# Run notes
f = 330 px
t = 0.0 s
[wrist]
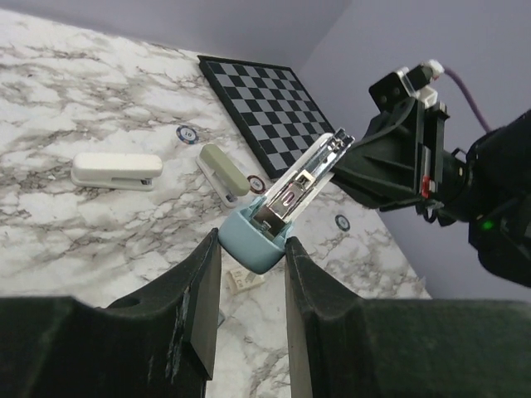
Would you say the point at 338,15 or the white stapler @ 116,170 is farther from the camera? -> the point at 338,15
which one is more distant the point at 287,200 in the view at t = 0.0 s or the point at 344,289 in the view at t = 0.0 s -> the point at 287,200 in the view at t = 0.0 s
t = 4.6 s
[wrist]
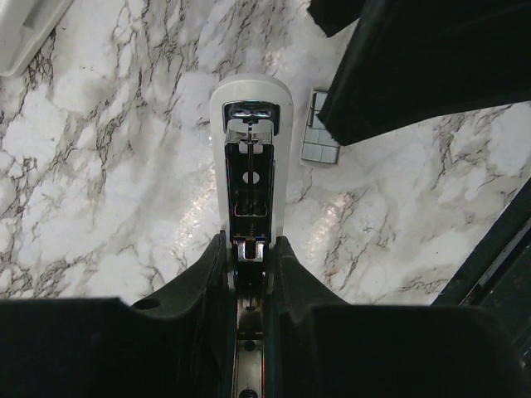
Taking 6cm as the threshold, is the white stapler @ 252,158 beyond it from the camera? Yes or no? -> yes
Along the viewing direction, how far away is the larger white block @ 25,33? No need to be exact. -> 22cm
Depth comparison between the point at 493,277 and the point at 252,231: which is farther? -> the point at 493,277
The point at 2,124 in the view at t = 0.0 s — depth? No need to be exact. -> 39cm
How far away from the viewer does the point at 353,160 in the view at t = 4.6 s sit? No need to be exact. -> 26cm
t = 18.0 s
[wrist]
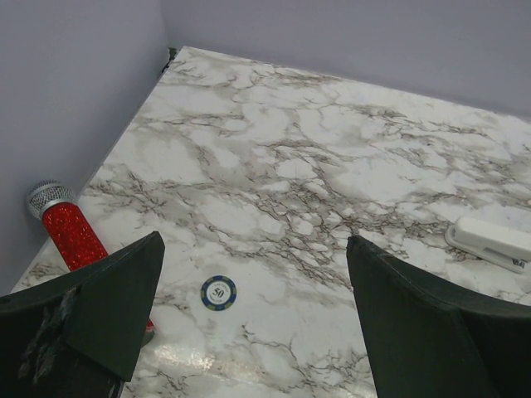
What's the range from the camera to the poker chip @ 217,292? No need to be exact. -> 36cm
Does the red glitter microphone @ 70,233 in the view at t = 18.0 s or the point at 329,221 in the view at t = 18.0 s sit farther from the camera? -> the point at 329,221 in the view at t = 18.0 s
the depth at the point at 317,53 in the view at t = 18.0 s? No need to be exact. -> 60cm
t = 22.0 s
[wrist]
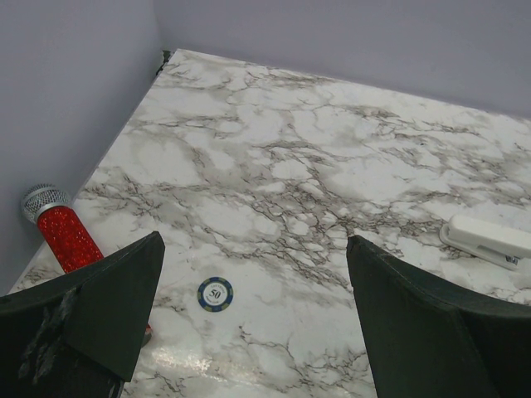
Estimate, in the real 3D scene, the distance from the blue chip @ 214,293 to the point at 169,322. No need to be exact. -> 6cm
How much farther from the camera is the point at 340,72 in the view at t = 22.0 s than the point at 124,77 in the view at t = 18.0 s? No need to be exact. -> 10cm
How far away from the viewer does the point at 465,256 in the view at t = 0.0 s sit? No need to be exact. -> 70cm
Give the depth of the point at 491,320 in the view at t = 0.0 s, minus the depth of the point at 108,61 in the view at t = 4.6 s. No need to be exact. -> -21cm
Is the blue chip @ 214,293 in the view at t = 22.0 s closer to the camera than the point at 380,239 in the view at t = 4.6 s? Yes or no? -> no
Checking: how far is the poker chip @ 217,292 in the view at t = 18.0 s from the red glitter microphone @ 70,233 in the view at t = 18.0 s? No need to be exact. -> 17cm
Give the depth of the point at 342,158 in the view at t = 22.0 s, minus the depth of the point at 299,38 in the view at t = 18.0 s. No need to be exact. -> -9cm
